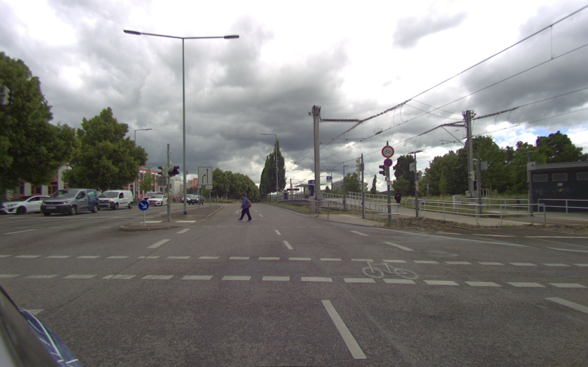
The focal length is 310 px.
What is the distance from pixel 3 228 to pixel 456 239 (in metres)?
18.0

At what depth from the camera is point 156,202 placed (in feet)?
124

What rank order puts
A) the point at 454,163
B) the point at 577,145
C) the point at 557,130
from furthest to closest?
the point at 454,163, the point at 557,130, the point at 577,145

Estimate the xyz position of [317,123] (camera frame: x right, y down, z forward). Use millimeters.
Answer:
(2125, -4410, 23269)

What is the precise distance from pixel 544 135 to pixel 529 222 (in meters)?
35.7

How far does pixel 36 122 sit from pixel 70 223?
15454mm

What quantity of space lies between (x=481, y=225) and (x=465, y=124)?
15.3m

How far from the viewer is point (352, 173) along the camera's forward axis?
7405 centimetres

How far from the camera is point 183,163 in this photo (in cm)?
1924

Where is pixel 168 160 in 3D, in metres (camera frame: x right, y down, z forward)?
(-6.19, -1.09, 15.58)

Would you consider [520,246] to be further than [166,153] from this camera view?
No

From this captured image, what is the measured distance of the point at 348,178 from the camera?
72905 mm

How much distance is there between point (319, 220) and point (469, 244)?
30.5 ft

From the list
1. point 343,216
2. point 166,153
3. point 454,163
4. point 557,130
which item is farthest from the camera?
point 454,163

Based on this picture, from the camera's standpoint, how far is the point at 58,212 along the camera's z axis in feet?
64.2

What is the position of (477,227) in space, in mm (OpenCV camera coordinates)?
(8525, 1978, 13829)

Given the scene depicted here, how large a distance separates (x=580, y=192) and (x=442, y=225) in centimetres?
1776

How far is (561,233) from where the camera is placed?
11.4 metres

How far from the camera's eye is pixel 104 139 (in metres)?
38.9

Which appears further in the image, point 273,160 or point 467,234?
point 273,160

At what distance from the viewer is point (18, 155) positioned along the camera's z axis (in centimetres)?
2463

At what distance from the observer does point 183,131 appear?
19.3 meters

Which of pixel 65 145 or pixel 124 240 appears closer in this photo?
pixel 124 240
